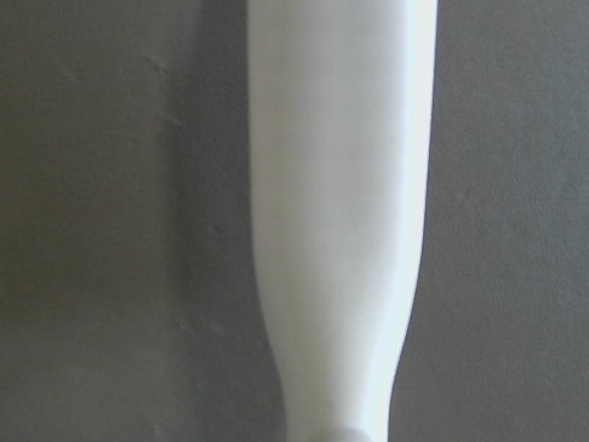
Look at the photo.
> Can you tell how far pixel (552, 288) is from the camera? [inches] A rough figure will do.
About 8 in.
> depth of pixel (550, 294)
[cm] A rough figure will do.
The camera is 21 cm from pixel (550, 294).
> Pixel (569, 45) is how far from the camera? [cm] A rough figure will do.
It's about 20 cm away.
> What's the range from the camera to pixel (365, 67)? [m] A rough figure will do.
I'd say 0.15 m.
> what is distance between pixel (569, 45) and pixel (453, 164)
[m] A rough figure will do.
Straight line: 0.06 m.
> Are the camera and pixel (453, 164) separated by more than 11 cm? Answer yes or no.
Yes.
